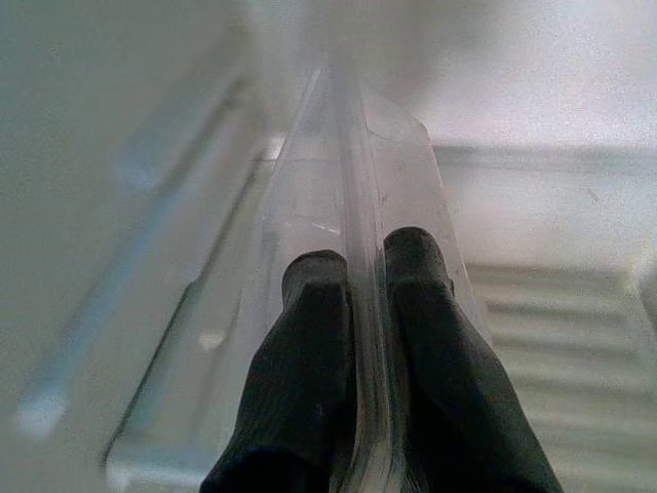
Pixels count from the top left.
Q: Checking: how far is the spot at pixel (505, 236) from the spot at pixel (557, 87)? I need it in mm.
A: 123
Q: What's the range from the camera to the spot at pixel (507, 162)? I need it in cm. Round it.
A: 28
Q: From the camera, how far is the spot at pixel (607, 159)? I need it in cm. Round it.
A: 27
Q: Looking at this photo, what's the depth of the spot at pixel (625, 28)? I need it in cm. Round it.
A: 22
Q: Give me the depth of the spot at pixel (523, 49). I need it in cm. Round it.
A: 23
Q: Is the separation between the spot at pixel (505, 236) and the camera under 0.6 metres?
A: yes
